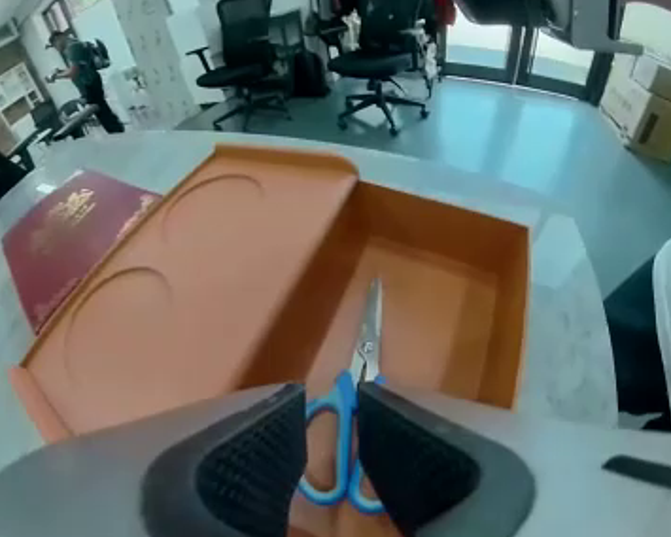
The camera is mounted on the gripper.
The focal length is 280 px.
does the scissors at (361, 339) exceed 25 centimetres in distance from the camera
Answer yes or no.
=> no
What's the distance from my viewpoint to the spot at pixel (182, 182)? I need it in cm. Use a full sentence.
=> From where the picture was taken, the spot at pixel (182, 182) is about 21 centimetres away.
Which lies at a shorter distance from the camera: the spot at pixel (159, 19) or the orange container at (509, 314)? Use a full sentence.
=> Looking at the spot at pixel (159, 19) and the orange container at (509, 314), the camera sits closer to the orange container at (509, 314).
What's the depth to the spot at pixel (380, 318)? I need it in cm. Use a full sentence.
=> Measured from the camera, the spot at pixel (380, 318) is 20 centimetres away.
